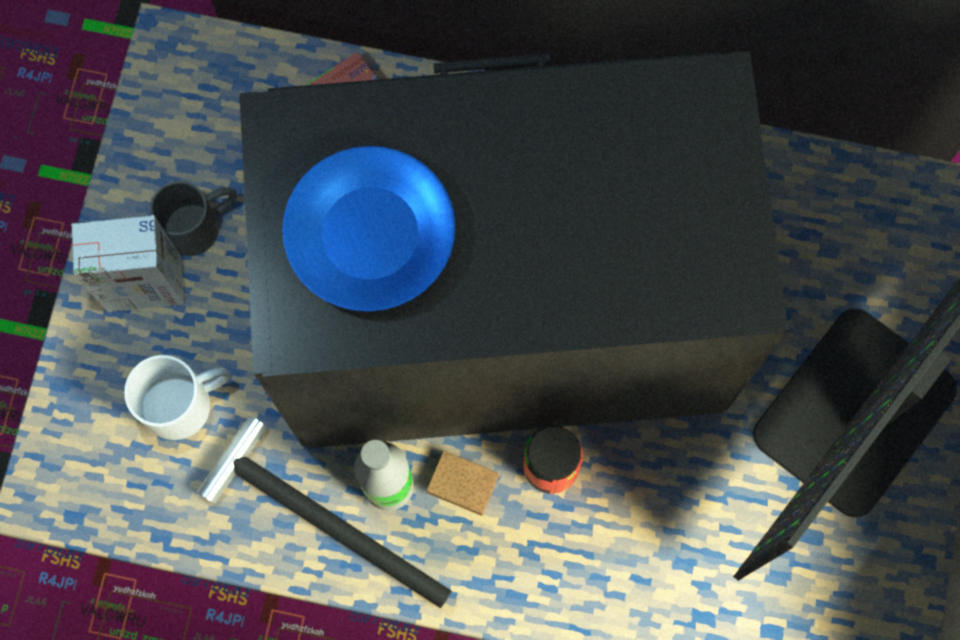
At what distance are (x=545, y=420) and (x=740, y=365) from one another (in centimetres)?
29.6

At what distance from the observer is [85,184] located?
3.01 meters

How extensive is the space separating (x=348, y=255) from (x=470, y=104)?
0.20 metres

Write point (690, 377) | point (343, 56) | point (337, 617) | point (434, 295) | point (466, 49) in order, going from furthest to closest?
point (337, 617)
point (466, 49)
point (343, 56)
point (690, 377)
point (434, 295)

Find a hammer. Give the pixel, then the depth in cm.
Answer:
(312, 512), 189.7 cm

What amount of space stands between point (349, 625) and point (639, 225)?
142.4cm

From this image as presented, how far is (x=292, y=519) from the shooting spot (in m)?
1.92

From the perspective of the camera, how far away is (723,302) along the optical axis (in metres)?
1.56

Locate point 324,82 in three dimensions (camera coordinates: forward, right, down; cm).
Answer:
(202.0, -19.6, -29.9)

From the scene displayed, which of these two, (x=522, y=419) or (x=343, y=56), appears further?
(x=343, y=56)

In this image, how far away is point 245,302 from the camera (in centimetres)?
198.8

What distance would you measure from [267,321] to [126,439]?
0.47 m

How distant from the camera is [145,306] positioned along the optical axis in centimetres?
197.8

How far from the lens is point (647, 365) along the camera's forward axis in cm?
164.8

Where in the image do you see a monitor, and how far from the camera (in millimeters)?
(835, 403), 1941 millimeters

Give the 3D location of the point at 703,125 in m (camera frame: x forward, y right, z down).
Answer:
(1.609, 0.224, -0.195)

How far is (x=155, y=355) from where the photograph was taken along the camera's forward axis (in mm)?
1972

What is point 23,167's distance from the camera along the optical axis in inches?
118.77

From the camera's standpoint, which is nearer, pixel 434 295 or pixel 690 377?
pixel 434 295
